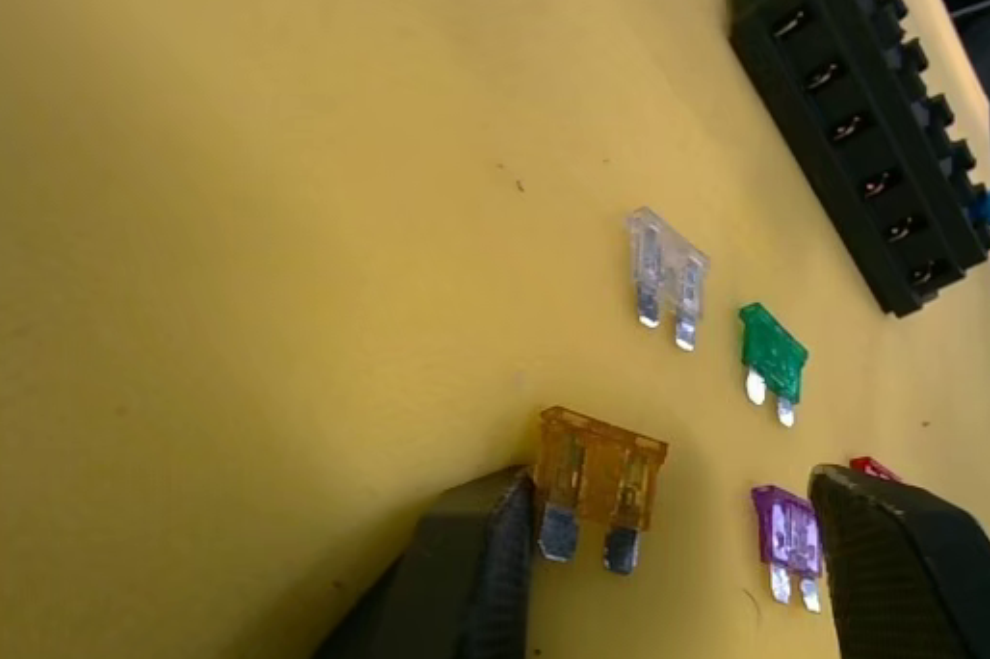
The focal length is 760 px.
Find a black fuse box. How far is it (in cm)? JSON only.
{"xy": [827, 58], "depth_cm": 17.9}
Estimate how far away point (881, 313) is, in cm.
21.0
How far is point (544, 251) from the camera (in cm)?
10.7
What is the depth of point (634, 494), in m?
0.097
